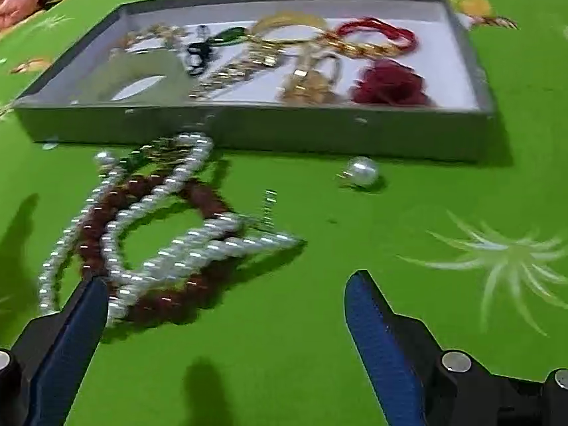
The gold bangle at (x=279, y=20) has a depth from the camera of 0.314m.
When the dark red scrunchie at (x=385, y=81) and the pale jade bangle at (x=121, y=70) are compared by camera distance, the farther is the pale jade bangle.
